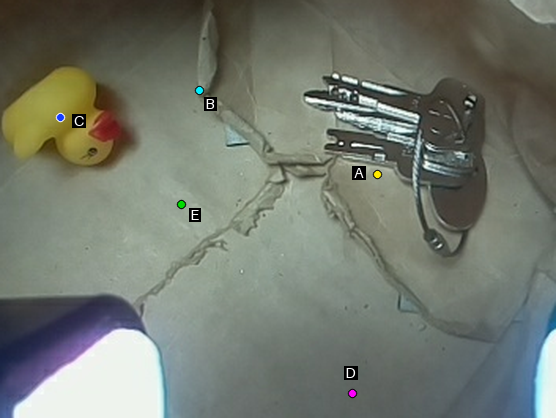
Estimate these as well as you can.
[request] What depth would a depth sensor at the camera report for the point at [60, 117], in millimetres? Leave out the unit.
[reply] 156
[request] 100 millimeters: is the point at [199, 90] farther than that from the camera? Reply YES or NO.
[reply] YES.
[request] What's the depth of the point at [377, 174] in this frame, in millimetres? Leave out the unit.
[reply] 172
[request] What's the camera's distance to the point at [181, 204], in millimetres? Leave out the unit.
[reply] 173
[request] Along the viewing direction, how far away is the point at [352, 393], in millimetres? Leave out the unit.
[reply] 159
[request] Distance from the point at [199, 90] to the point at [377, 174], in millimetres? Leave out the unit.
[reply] 64
